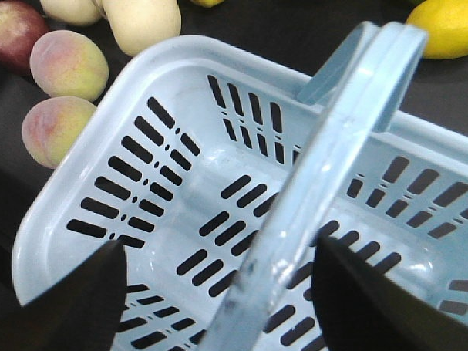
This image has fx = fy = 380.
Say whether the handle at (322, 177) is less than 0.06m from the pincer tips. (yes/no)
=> Yes.
